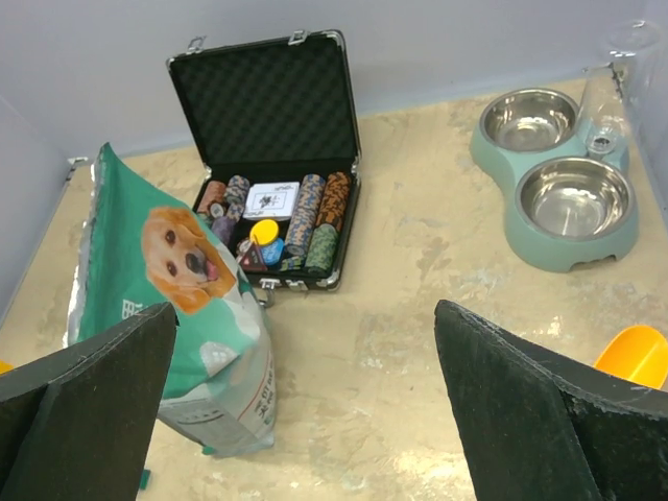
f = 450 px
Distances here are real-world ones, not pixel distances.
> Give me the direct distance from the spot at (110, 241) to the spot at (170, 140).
about 0.699 m
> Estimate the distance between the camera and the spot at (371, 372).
about 0.599 m
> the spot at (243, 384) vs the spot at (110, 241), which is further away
the spot at (243, 384)
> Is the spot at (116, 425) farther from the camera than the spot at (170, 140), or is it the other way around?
the spot at (170, 140)
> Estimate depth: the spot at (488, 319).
about 0.595 m
